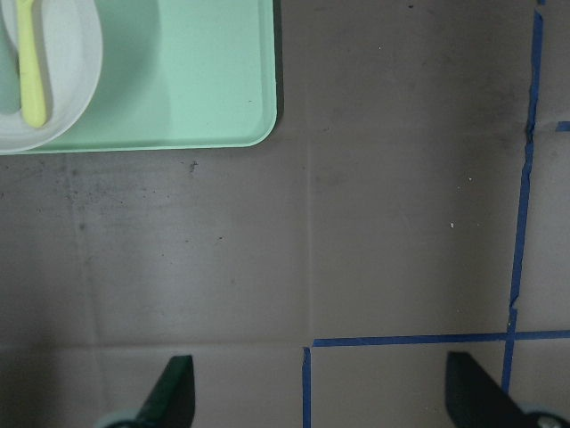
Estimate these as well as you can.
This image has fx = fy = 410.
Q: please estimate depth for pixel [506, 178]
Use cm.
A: 44cm
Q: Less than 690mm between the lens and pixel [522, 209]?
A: yes
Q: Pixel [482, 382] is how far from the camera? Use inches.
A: 5in
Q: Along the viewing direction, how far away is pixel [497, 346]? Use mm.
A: 478mm
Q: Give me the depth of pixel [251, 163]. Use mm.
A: 429mm
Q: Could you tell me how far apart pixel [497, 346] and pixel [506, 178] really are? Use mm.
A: 196mm
